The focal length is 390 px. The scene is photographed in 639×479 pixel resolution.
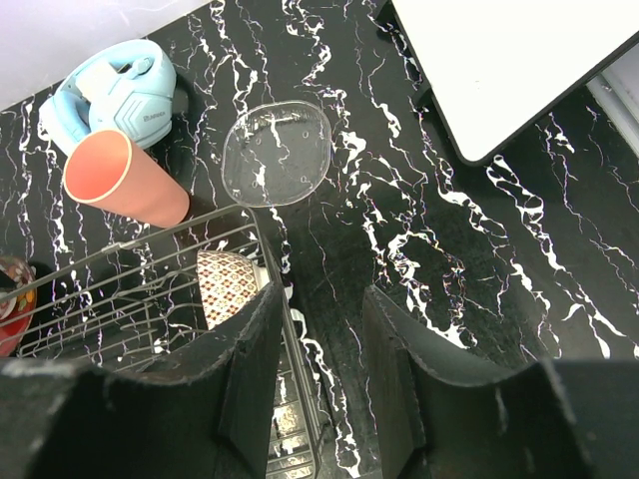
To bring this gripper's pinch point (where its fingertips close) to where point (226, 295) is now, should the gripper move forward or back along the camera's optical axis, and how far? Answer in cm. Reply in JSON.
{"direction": "forward", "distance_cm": 21.4}

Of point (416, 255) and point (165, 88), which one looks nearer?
point (416, 255)

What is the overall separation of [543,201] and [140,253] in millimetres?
492

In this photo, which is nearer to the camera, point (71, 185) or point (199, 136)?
point (71, 185)

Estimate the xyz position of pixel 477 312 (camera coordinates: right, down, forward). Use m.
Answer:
(0.155, 0.069, 0.392)

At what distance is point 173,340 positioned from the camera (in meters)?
0.47

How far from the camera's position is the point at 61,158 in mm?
615

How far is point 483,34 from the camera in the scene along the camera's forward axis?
38.0 cm

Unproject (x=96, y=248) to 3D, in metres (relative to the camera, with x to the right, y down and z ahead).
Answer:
(-0.318, 0.007, 0.544)

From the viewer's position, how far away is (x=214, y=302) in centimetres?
36.5

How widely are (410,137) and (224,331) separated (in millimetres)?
416

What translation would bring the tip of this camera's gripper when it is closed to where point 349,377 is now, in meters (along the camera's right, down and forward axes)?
(0.029, 0.120, 0.258)

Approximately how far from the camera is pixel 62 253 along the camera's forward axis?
0.56m

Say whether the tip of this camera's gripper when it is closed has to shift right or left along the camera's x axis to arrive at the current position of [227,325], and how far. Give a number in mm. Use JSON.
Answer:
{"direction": "left", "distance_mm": 23}

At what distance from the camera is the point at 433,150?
452 mm

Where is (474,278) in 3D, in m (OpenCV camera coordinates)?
(0.156, 0.036, 0.401)

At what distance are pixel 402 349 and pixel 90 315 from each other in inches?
21.43

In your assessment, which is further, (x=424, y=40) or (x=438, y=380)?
(x=424, y=40)

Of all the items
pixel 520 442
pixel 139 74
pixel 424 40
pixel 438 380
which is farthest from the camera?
pixel 139 74

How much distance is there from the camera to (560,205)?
39.9 centimetres

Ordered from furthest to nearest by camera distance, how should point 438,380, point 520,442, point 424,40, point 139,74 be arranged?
point 139,74 > point 424,40 > point 438,380 > point 520,442

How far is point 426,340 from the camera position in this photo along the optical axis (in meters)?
0.09

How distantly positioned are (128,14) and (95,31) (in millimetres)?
62

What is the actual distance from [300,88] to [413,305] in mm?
326

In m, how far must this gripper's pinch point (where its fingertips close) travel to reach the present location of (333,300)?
0.29

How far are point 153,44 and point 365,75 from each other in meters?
0.31

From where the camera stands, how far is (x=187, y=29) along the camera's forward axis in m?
0.62
